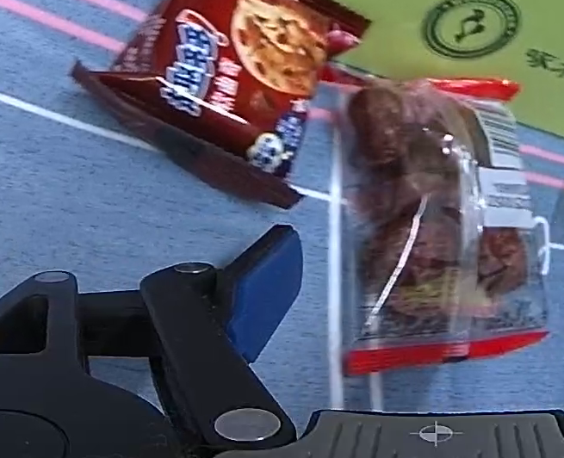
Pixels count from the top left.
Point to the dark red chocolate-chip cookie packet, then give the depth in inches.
column 237, row 64, 7 inches
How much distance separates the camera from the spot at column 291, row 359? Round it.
7 inches
